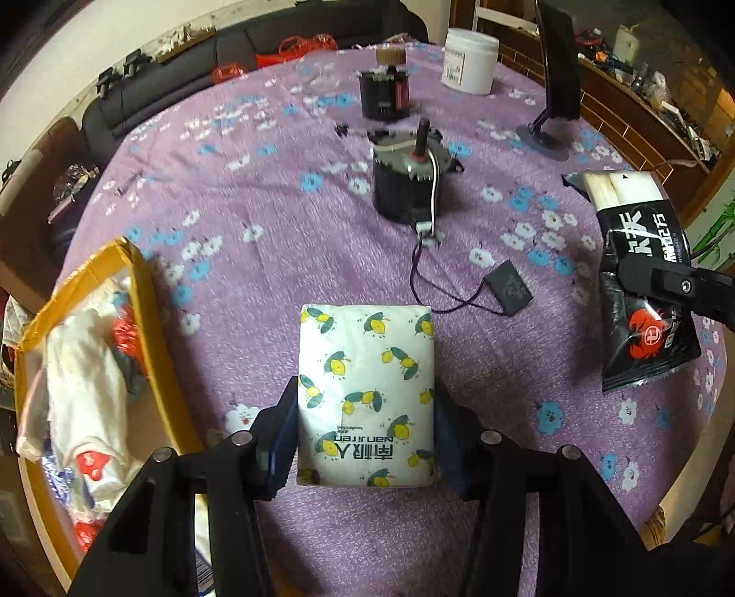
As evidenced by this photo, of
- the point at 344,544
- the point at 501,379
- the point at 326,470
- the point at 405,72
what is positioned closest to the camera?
the point at 326,470

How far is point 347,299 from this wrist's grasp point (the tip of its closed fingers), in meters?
0.07

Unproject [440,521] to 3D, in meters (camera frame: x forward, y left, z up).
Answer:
(0.129, -0.044, -0.127)

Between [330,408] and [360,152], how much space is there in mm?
252

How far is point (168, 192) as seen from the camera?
0.26 meters

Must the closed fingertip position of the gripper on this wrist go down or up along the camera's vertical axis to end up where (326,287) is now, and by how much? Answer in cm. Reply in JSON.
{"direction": "up", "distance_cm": 4.9}

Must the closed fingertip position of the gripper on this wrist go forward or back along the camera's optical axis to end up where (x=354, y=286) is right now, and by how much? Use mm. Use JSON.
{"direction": "forward", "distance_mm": 66}

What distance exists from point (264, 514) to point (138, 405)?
0.13 m

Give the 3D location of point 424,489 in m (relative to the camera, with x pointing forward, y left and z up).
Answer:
(0.139, -0.034, -0.107)

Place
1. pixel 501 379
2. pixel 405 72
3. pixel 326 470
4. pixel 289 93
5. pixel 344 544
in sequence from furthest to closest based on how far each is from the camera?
pixel 289 93
pixel 405 72
pixel 501 379
pixel 344 544
pixel 326 470

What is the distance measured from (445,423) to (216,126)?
46.7cm

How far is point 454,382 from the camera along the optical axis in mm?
167

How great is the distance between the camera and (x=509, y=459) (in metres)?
0.07

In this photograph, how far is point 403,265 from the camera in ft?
0.66

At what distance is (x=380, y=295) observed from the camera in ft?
0.63

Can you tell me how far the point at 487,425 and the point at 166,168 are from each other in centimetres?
45.8

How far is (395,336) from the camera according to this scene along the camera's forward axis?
0.11m

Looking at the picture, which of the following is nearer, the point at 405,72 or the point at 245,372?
the point at 245,372

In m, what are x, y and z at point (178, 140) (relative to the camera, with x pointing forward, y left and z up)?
(0.314, 0.299, 0.267)

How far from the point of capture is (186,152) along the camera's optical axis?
29.3 centimetres

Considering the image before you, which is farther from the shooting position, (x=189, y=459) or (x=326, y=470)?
(x=326, y=470)

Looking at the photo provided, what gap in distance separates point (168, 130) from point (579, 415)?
26.78 inches

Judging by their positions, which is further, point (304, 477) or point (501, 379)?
point (501, 379)

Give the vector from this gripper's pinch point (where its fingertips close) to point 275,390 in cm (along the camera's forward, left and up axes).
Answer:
(3.7, 5.7, -1.7)

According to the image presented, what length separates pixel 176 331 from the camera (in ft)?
0.61

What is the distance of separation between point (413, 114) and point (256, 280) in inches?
10.99

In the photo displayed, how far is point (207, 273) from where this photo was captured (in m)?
0.21
